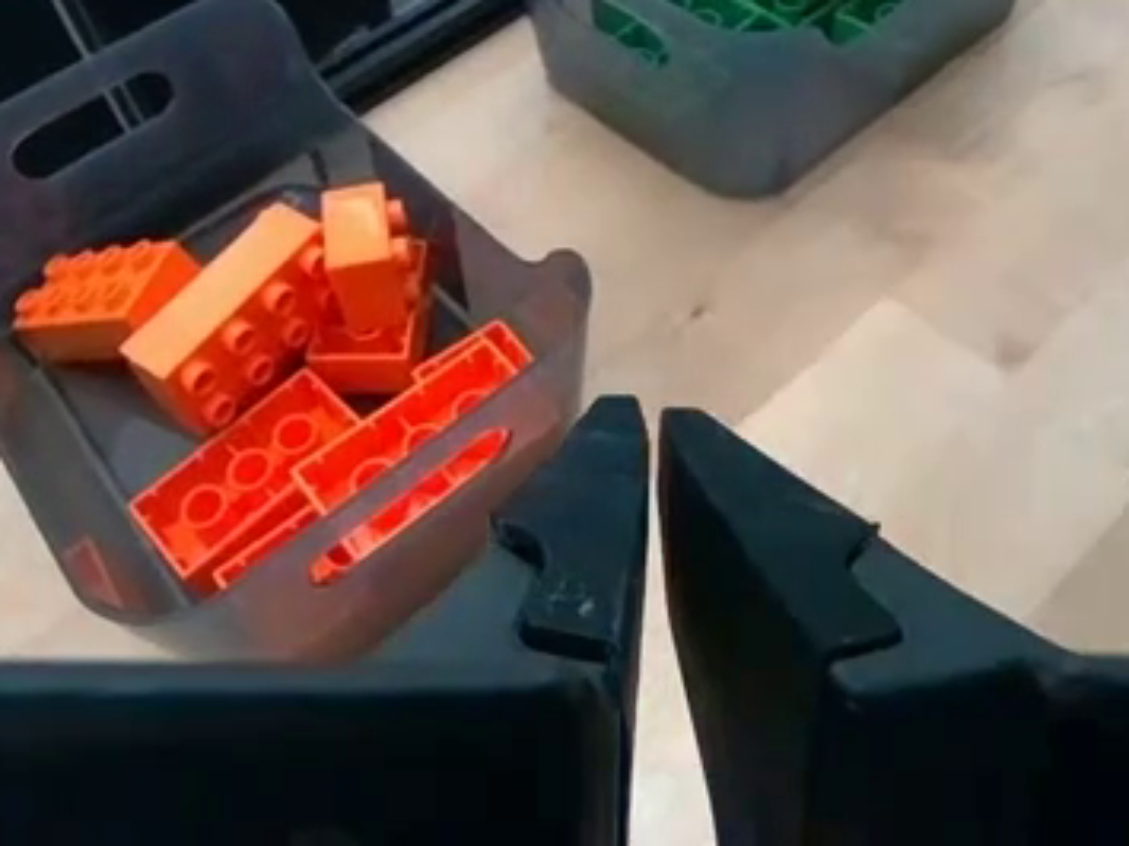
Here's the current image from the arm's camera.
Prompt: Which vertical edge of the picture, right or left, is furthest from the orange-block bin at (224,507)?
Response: right

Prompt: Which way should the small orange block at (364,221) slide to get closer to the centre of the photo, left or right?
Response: right

